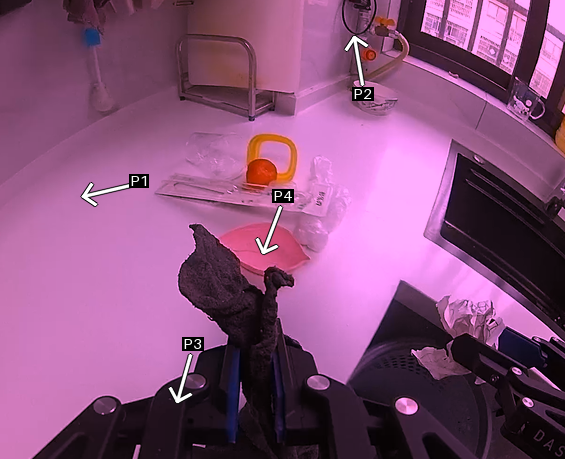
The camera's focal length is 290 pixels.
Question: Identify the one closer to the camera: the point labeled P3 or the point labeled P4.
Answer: the point labeled P3

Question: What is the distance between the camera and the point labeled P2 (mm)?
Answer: 644 millimetres

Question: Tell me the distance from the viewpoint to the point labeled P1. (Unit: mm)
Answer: 360 millimetres

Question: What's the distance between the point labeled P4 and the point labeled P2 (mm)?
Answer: 689 millimetres

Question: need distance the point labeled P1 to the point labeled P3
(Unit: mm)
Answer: 415 millimetres

